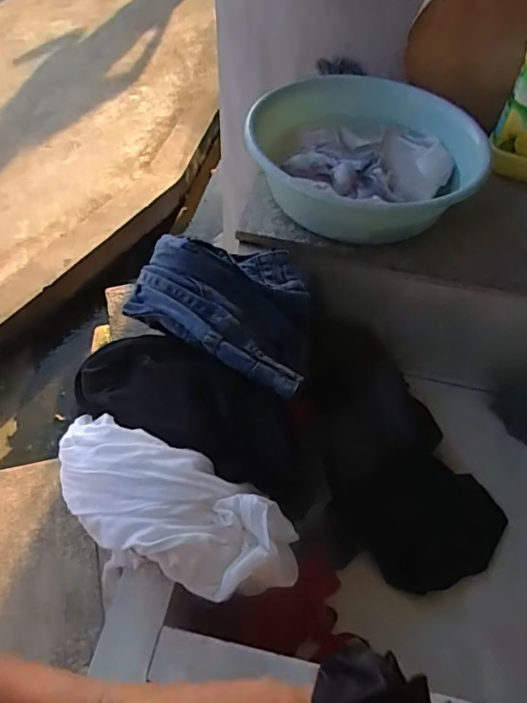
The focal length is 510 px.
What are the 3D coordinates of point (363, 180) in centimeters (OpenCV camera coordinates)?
(12.6, -21.6, 65.0)

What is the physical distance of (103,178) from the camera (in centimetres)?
212.0

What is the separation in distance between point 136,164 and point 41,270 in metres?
0.73

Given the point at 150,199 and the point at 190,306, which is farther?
the point at 150,199

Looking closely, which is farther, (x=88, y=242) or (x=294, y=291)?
(x=88, y=242)

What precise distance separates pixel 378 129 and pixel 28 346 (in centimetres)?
131.9

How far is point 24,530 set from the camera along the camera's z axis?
45.88 inches

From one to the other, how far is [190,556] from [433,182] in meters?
0.53

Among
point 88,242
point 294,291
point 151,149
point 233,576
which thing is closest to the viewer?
point 233,576

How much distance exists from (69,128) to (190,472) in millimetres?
2206

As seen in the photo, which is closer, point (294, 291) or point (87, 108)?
point (294, 291)

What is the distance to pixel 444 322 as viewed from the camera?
2.356 feet

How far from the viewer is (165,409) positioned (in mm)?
456

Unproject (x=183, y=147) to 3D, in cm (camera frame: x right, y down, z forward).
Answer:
(-32.7, -83.7, 210.4)

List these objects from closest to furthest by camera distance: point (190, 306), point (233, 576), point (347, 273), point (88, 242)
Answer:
point (233, 576), point (190, 306), point (347, 273), point (88, 242)

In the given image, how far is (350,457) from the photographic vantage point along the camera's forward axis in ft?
2.01

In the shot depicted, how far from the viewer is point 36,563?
1126mm

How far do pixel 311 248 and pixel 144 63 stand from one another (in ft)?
7.84

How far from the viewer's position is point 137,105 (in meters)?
2.33

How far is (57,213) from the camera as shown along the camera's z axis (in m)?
1.88

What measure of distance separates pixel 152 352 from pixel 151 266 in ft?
0.30

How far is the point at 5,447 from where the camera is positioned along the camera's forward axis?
56.61 inches

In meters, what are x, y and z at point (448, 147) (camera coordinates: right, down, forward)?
(0.242, -0.267, 0.673)
